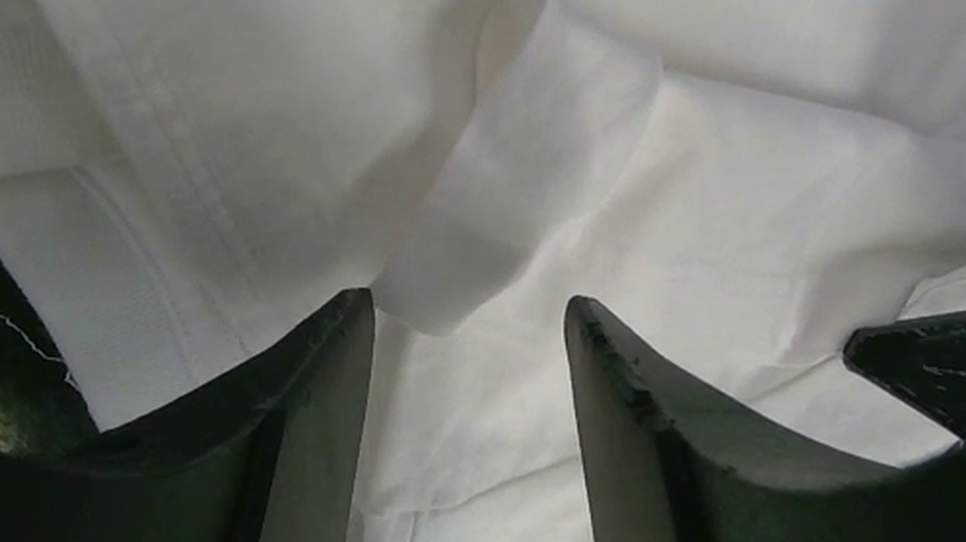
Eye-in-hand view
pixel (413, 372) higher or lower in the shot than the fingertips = lower
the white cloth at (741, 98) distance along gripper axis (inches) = 2
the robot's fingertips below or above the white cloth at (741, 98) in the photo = below
